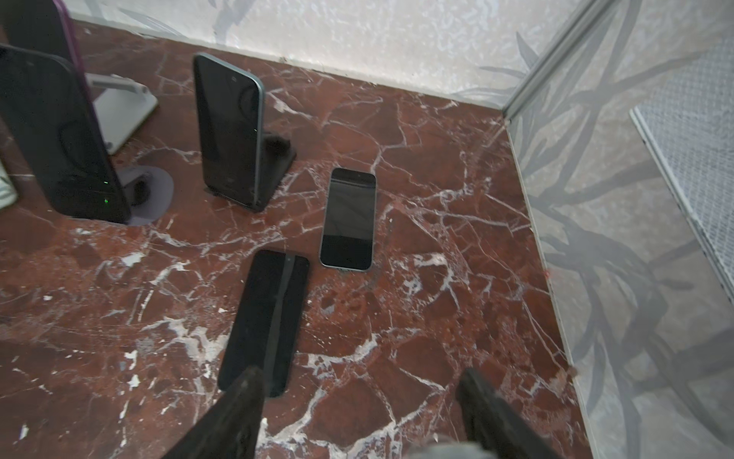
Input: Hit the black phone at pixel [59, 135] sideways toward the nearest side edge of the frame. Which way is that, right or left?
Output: left
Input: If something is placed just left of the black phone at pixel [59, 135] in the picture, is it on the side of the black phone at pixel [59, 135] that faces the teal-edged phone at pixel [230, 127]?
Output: no
